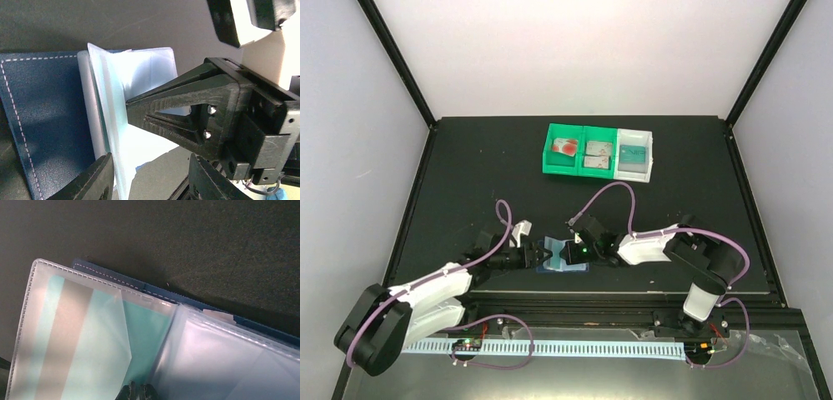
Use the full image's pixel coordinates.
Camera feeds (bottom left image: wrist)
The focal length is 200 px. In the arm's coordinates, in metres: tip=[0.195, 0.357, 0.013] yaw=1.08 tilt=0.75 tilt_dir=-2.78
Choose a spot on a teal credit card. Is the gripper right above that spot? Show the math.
Teal credit card: at (147, 337)
Spot straight below the gripper: (146, 391)
Gap right in the image: about 0.009 m
Gap up in the image: about 0.028 m
Image right, in the arm's axes = (cos(yaw), sin(yaw)) = (cos(1.08), sin(1.08)) = (0.471, 0.882)
Image up, in the arm's axes = (-sin(yaw), cos(yaw)) = (-0.882, 0.471)
Move = gap right * image right + gap up * image up = 0.009 * (0.471, 0.882) + 0.028 * (-0.882, 0.471) = (-0.020, 0.021) m
New position = tip + move = (0.195, 0.357) + (-0.020, 0.021) = (0.175, 0.378) m
Length of the move = sqrt((-0.020)^2 + 0.021^2) = 0.029 m
Lined up (within 0.02 m)? 0.029 >= 0.02, so no
